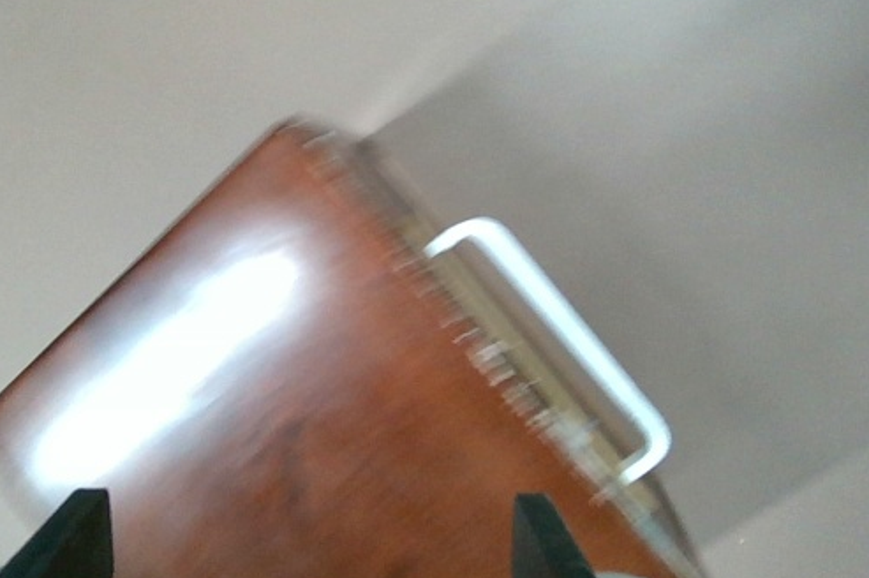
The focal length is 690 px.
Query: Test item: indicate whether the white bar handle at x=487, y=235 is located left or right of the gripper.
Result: right
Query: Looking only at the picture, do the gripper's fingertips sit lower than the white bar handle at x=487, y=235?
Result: yes
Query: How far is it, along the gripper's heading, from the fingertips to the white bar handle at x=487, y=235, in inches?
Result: 8.0 inches
